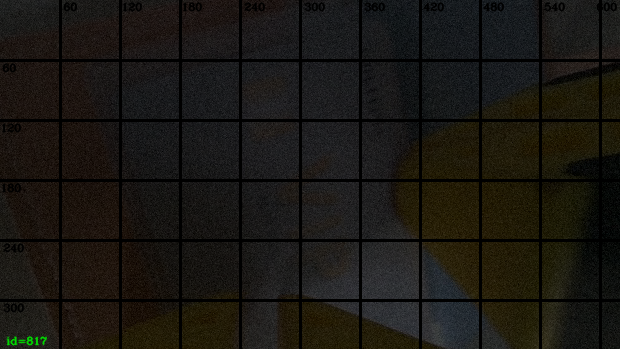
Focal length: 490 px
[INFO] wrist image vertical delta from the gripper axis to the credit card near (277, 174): 0.9 inches up
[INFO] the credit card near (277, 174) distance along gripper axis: 0.6 inches
